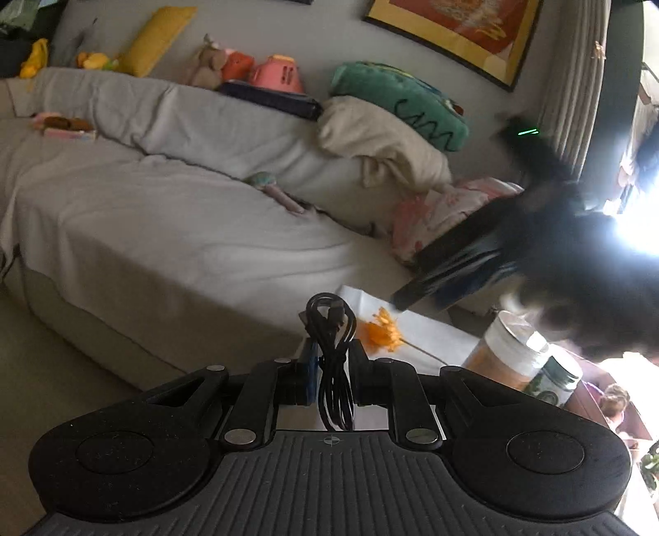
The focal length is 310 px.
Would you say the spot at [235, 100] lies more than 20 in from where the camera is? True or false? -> True.
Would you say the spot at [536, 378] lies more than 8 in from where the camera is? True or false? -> True.
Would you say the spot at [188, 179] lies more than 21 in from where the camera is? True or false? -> True.
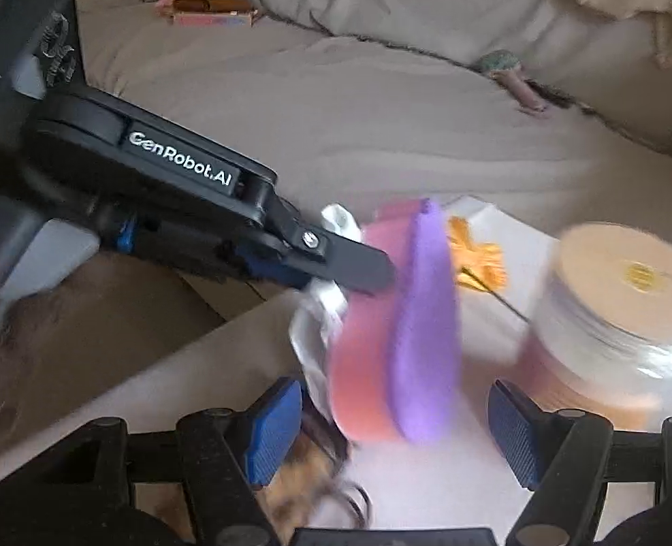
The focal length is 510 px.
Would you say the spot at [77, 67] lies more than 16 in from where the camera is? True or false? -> False.
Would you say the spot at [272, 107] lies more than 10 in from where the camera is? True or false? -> True.
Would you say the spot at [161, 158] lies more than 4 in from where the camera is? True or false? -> True.
